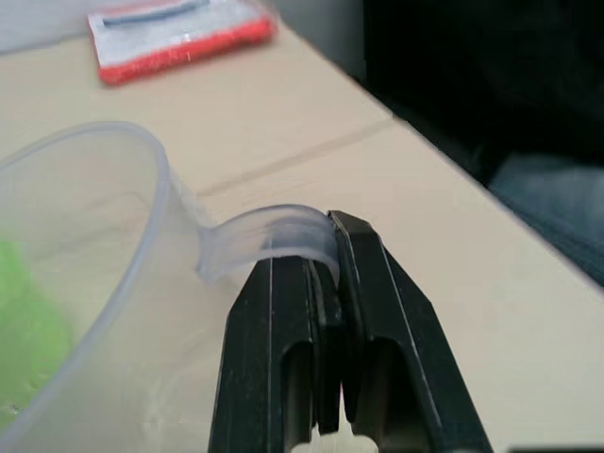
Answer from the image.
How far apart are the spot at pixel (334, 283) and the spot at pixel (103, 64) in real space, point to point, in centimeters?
about 41 centimeters
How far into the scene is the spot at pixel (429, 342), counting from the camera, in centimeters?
about 6 centimeters
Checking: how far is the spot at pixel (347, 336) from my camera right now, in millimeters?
about 63 millimeters
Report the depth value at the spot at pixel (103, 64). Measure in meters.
about 0.38 meters
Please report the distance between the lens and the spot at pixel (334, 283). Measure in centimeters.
about 7 centimeters
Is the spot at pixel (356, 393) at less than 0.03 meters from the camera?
no
